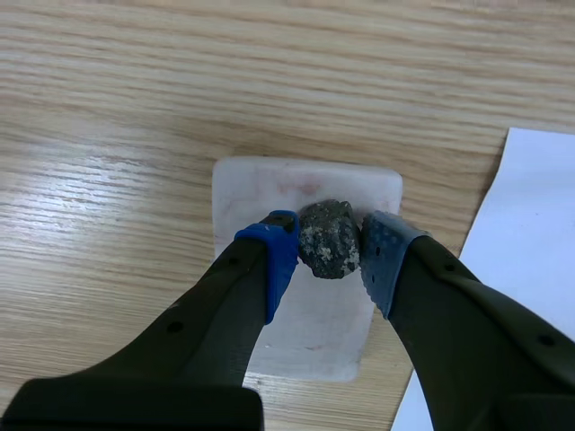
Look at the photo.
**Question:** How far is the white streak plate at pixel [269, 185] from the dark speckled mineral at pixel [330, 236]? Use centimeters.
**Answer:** That's roughly 2.8 centimetres.

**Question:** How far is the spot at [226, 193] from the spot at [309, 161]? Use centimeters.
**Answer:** That's roughly 3.1 centimetres.

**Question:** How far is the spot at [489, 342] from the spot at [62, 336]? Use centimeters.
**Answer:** That's roughly 19.3 centimetres.

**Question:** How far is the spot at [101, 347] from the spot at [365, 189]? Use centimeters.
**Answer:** That's roughly 15.6 centimetres.

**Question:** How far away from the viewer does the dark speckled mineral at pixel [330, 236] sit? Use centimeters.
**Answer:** 12.7 centimetres or so.

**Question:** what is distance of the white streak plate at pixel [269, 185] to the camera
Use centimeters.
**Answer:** Its depth is about 12.1 centimetres.

